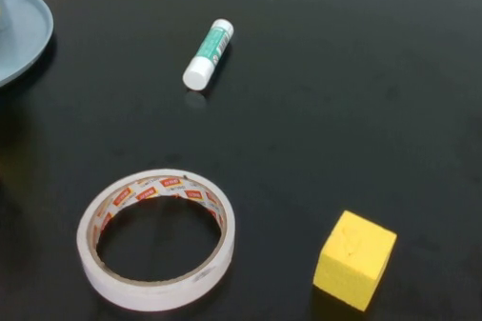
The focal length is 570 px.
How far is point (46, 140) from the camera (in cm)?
43.0
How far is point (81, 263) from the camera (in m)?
0.36
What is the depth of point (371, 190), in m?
0.42
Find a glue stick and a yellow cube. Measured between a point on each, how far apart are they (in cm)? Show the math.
Glue stick: pixel (198, 73), depth ≈ 47.8 cm
Yellow cube: pixel (356, 250), depth ≈ 33.1 cm
Gap in the image plane ≈ 15.8 cm
Depth gap = 47.8 − 33.1 = 14.7 cm
Straight-line distance = √(gap in the image plane² + depth gap²) = √(15.8² + 14.7²) = 21.6 cm
